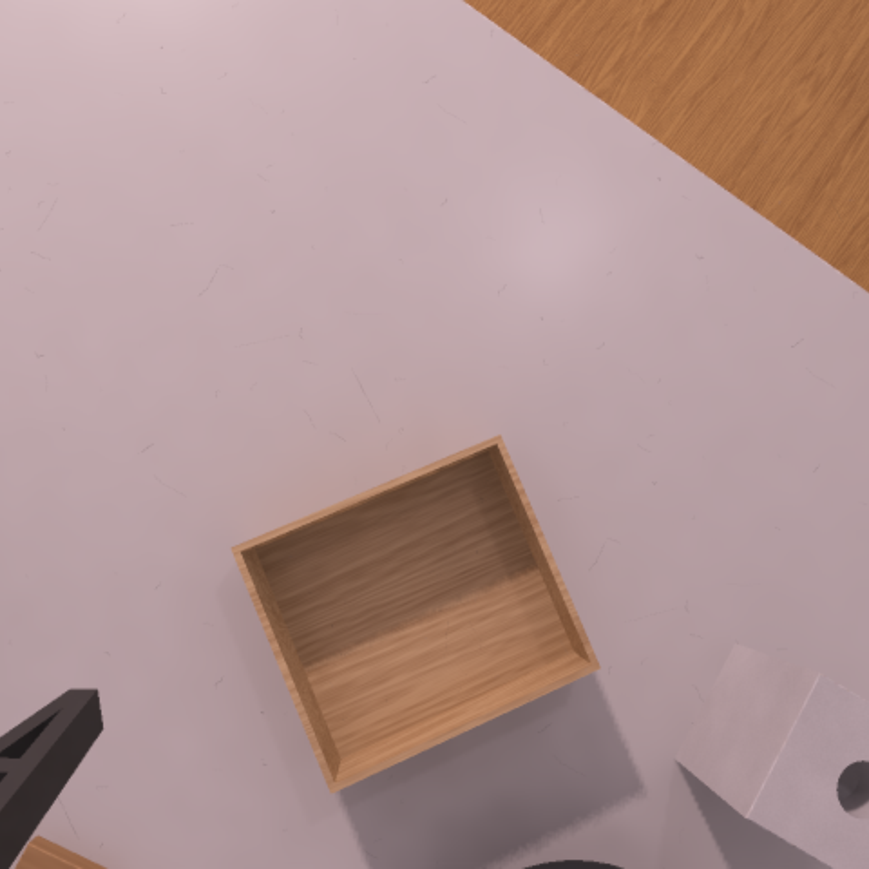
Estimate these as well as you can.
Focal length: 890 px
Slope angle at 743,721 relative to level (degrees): 90
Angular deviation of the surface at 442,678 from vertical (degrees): 90
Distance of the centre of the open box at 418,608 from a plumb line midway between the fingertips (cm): 1
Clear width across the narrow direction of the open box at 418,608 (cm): 9
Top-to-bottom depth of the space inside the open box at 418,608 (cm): 3
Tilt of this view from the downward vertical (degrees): 6
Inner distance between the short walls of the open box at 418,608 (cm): 10
